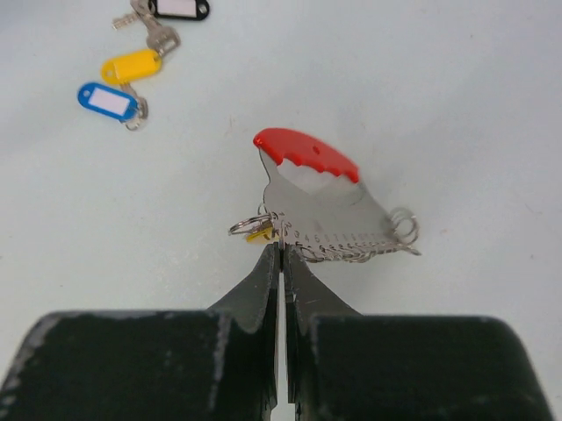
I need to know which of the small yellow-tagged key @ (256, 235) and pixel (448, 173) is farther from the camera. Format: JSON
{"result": "pixel (448, 173)"}
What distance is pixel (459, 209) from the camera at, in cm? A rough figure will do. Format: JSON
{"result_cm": 28}
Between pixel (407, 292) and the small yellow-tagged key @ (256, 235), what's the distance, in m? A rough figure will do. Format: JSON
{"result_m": 0.16}
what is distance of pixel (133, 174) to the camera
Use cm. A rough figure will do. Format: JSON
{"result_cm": 27}
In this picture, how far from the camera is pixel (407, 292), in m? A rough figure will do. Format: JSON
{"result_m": 0.27}
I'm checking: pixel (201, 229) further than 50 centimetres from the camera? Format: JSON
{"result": false}
